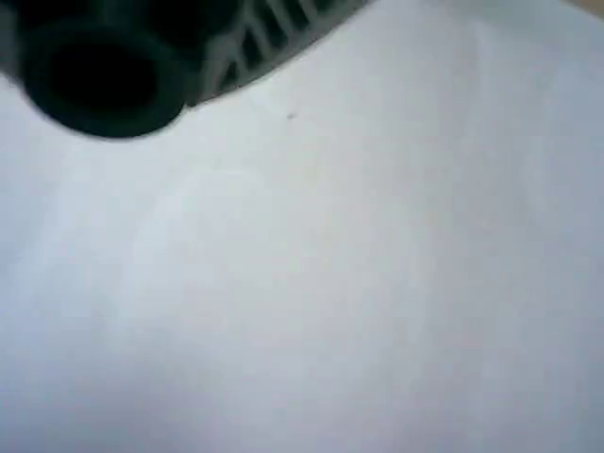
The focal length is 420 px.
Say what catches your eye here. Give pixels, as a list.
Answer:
- black sleeve (95, 76)

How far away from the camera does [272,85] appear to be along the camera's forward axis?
0.159m
